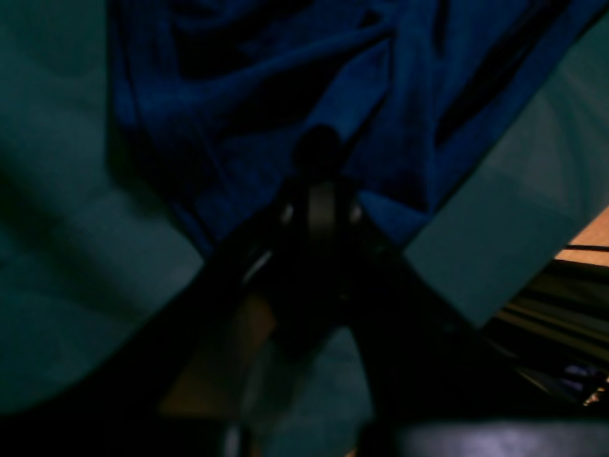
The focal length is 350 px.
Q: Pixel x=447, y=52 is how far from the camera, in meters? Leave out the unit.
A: 0.166
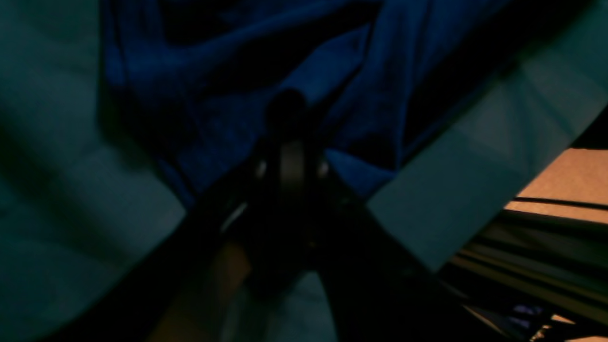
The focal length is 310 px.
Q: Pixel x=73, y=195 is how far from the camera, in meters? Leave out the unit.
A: 0.142
